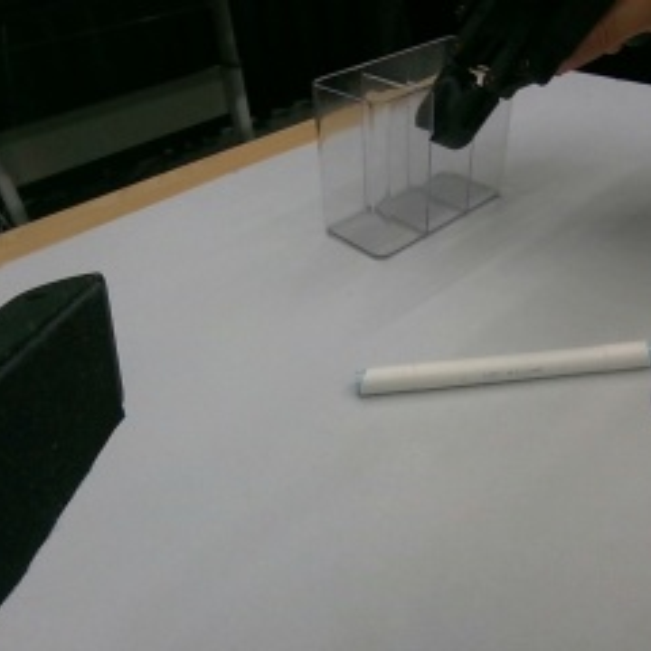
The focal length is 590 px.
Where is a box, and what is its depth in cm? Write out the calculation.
Position in the image: (408, 164)
Endpoints: (385, 58), (439, 228)
Span in the image = √((439 - 385)² + (228 - 58)²) = 178 px
True span ≈ 11.6 cm
Distance = focal length · true span / span in the image = 590 · 11.6 / 178 = 38.4 cm
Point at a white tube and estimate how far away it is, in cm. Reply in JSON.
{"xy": [503, 367], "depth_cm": 27.9}
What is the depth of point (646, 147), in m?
0.48
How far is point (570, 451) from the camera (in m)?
0.25
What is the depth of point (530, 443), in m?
0.25
